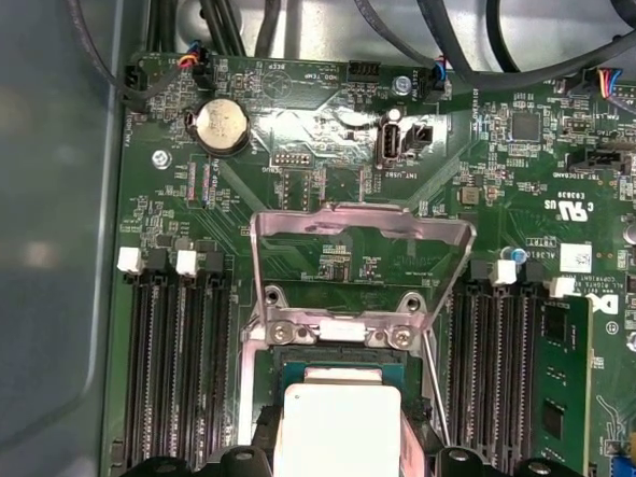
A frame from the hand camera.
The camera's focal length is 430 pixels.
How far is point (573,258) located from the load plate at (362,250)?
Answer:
8.7 centimetres.
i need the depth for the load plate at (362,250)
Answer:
17.1 centimetres.
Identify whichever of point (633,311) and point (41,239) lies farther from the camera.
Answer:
Point (633,311).
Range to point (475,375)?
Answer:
16.7 centimetres.
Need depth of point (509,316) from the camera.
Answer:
16.6 centimetres.
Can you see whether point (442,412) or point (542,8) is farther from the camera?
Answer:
Point (542,8).
